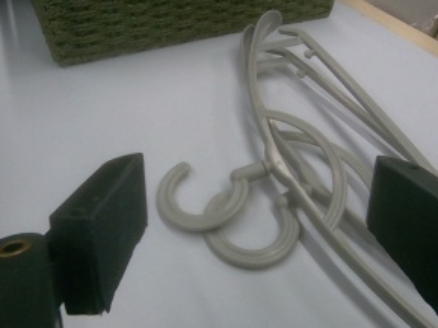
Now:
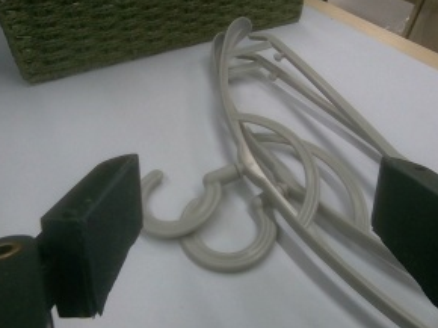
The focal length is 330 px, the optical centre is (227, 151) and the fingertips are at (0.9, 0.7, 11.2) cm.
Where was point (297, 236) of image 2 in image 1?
[320, 238]
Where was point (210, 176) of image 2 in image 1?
[238, 172]
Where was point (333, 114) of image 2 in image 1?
[361, 117]
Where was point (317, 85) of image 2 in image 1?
[347, 85]
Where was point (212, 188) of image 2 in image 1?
[239, 184]
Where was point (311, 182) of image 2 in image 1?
[338, 186]
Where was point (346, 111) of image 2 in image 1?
[376, 114]
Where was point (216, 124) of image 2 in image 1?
[243, 119]
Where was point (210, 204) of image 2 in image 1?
[237, 201]
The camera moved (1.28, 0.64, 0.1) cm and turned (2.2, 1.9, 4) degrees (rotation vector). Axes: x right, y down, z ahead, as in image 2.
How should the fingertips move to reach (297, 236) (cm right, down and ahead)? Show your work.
In image 1: (320, 238)
Lens distortion: small
Corrected for the turn = (320, 238) rotated by (-2.2, -1.9, -4) degrees = (315, 244)
Parallax in x = 315 - 297 = 18 px
Pixels from centre = 315 - 227 = 88 px
Depth = (focal length * move right - pixels from centre * move ahead) / parallax = (330 * 1.28 - 88 * 0.1) / 18 = (422.4 - 8.8) / 18 = 413.6 / 18 = 23.0 cm
Right of the camera = (x - centre x) * depth / focal length = (297 - 227) * 23.0 / 330 = 4.9 cm
Down from the camera = (y - centre y) * depth / focal length = (236 - 151) * 23.0 / 330 = 5.9 cm
From the fingertips = (right, down, depth) - fingertips = (4.9, 5.9, 23.0) - (0.9, 0.7, 11.2) = (4.0, 5.2, 11.8) cm
Between the fingers? no
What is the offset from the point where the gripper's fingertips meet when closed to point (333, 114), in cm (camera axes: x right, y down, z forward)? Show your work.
In image 1: (361, 117)
Lens distortion: small
Corrected for the turn = (361, 117) rotated by (-2.2, -1.9, -4) degrees = (346, 121)
Parallax in x = 346 - 333 = 13 px
Pixels from centre = 346 - 227 = 119 px
Depth = (focal length * move right - pixels from centre * move ahead) / parallax = (330 * 1.28 - 119 * 0.1) / 13 = (422.4 - 11.9) / 13 = 410.5 / 13 = 31.6 cm
Right of the camera = (x - centre x) * depth / focal length = (333 - 227) * 31.6 / 330 = 10.2 cm
Down from the camera = (y - centre y) * depth / focal length = (114 - 151) * 31.6 / 330 = -3.5 cm
From the fingertips = (right, down, depth) - fingertips = (10.2, -3.5, 31.6) - (0.9, 0.7, 11.2) = (9.3, -4.2, 20.4) cm
Between the fingers? no
